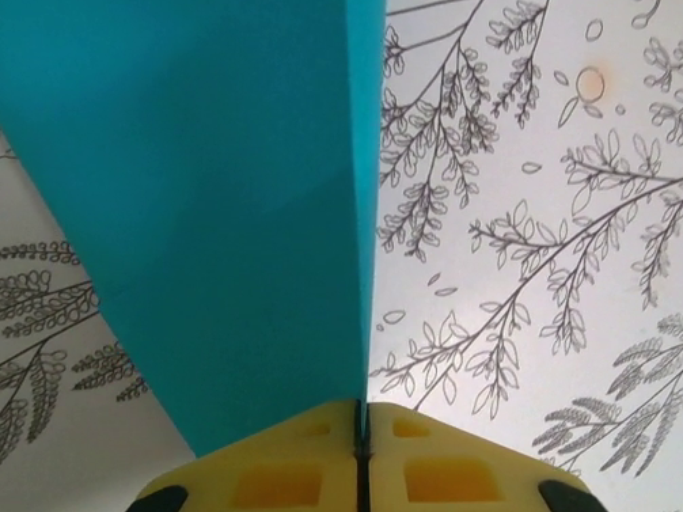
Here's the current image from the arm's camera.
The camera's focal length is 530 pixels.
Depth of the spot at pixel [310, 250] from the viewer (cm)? 10.4cm
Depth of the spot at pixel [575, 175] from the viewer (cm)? 13.3cm
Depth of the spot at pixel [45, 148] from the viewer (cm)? 9.2cm
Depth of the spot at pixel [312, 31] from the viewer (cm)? 9.6cm
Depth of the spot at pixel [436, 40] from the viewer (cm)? 11.7cm
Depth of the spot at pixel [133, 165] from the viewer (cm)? 9.4cm
